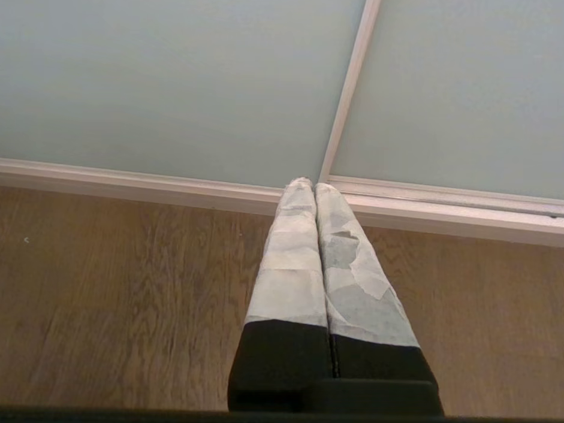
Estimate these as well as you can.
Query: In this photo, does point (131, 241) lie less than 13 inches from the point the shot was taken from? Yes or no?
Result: no
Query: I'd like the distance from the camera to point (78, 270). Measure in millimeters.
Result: roughly 687 millimeters
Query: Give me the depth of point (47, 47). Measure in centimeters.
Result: roughly 45.8 centimeters
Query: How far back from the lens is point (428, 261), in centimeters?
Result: roughly 73.3 centimeters
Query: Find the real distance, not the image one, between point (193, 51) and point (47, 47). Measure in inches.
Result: roughly 7.0 inches
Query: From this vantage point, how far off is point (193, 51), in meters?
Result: roughly 0.458 meters
